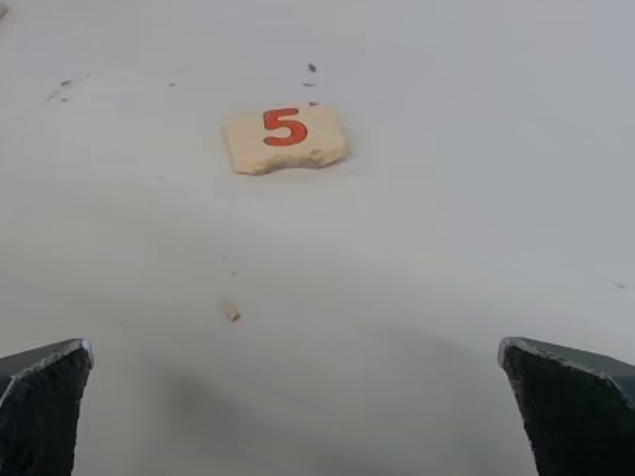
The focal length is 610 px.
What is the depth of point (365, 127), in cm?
19.5
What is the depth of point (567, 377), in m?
0.082
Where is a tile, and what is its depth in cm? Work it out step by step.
Position in the image: (302, 135)
Opposite edges: (229, 151), (340, 129)
Apparent size = sqrt((340 - 229)^2 + (151 - 129)^2) = 113 px
Actual size ≈ 3.7 cm
Depth = focal length * actual size / apparent size = 610 * 3.7 / 113 = 20.0 cm
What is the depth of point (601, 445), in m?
0.074
